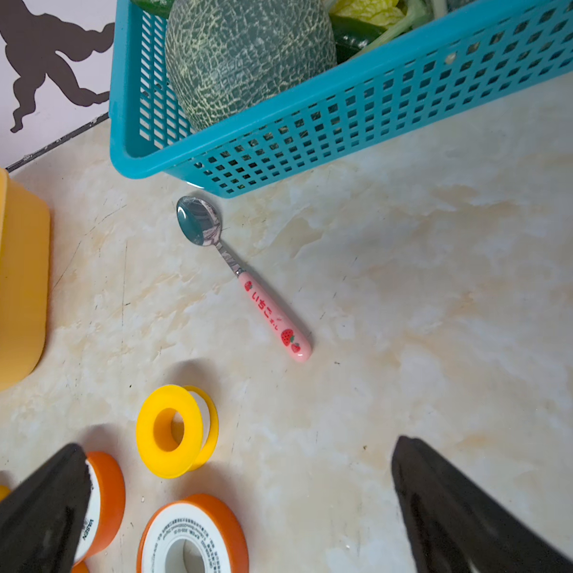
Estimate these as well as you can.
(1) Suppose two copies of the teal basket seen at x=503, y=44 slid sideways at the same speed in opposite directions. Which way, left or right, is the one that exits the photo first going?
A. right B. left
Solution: A
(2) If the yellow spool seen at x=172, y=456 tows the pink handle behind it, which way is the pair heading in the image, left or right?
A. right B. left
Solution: B
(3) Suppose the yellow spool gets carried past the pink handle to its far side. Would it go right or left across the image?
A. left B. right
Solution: B
